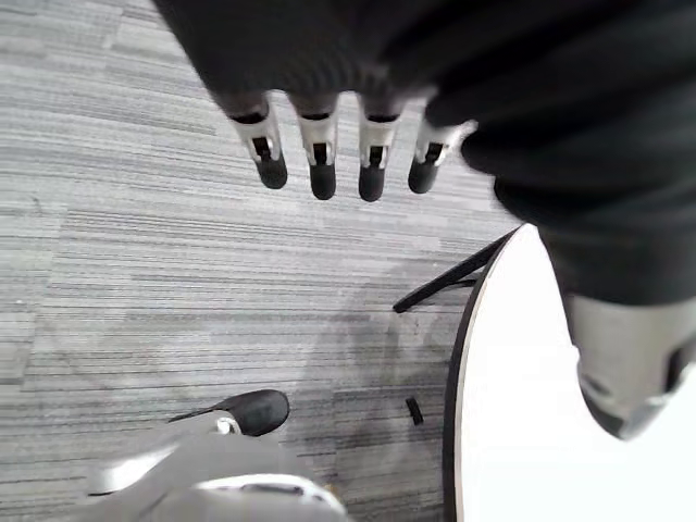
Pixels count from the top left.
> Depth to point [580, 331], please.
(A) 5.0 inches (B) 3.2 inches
(B) 3.2 inches
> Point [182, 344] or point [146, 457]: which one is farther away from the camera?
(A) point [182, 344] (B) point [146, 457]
(A) point [182, 344]
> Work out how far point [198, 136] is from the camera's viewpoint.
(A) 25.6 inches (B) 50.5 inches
(A) 25.6 inches
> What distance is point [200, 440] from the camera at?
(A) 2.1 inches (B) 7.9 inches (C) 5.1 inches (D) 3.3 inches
(B) 7.9 inches
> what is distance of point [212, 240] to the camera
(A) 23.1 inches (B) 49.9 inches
(A) 23.1 inches
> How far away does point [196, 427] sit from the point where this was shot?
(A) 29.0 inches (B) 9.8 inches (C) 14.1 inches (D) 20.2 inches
(B) 9.8 inches
